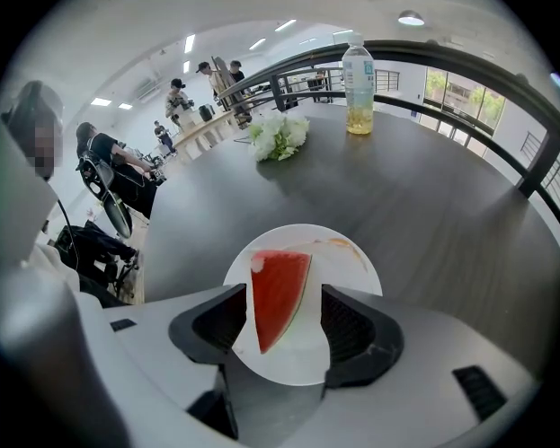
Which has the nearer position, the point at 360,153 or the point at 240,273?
the point at 240,273

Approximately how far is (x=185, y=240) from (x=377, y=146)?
411 millimetres

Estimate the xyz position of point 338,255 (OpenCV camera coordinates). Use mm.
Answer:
(59, 32, 130)

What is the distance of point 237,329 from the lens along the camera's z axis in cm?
9.1

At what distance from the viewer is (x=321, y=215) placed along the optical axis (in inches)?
6.58

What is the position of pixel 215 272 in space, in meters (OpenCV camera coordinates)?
(-0.083, 0.063, 0.161)

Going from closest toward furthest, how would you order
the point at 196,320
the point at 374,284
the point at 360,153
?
the point at 196,320
the point at 374,284
the point at 360,153

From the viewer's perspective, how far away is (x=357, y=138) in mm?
249

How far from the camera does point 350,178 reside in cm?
18.9

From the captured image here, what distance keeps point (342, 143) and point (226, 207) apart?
0.889ft

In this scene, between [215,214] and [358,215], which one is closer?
[358,215]

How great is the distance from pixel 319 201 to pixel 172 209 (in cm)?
33.9

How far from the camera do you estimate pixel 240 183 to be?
0.840 feet

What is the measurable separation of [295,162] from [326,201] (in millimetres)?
121

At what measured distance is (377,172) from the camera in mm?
181

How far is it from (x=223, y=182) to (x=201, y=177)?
110mm

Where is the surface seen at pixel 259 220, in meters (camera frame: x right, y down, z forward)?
(-0.029, -0.005, 0.190)

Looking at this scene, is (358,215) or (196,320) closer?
(196,320)

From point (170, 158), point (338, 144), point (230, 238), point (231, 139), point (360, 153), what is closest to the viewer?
point (230, 238)

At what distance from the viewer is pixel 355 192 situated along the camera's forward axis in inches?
6.76

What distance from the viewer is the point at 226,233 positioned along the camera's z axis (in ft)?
0.632

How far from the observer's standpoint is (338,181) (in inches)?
7.53

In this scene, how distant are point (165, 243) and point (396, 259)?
36.2 cm
